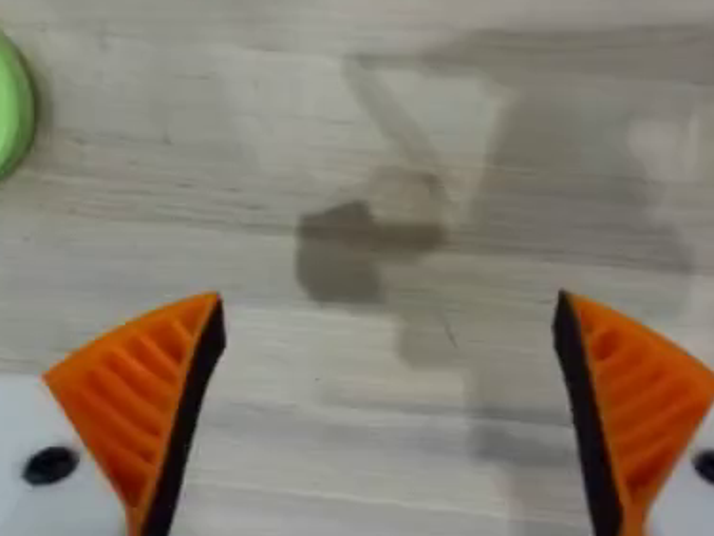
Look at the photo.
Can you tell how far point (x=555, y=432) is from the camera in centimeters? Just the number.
36.9

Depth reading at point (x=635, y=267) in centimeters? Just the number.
34.8

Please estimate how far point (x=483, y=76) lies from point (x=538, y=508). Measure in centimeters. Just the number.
23.3

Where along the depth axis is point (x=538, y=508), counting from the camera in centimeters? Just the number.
37.9

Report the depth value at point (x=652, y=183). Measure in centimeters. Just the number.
33.9

